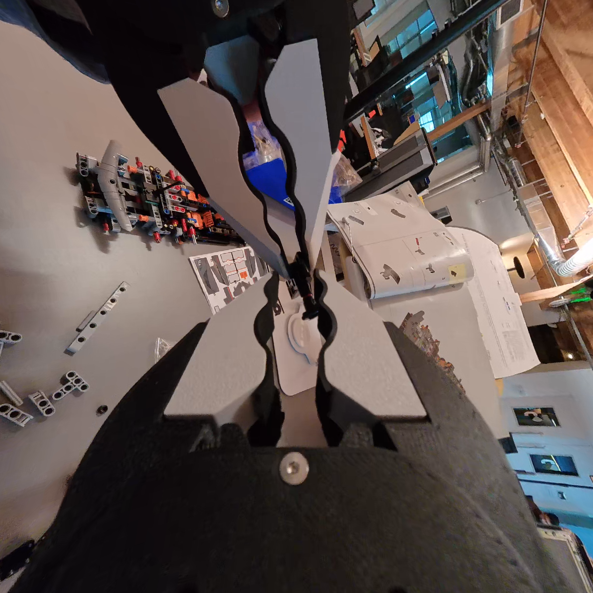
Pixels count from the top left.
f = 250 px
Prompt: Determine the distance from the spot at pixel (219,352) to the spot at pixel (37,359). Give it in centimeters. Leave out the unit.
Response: 24.6

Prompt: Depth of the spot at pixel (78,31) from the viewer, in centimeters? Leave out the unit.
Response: 13.2

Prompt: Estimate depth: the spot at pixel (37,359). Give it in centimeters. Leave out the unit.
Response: 21.7

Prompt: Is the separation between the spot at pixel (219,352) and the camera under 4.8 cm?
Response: Nope.

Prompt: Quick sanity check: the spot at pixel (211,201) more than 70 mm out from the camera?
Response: Yep.

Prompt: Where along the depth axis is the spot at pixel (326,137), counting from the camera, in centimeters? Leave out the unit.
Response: 11.3

